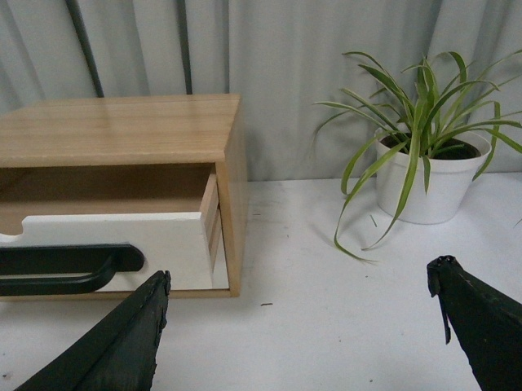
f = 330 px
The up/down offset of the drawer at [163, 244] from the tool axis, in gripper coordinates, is 9 centimetres down.
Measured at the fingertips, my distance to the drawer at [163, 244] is 18 centimetres.
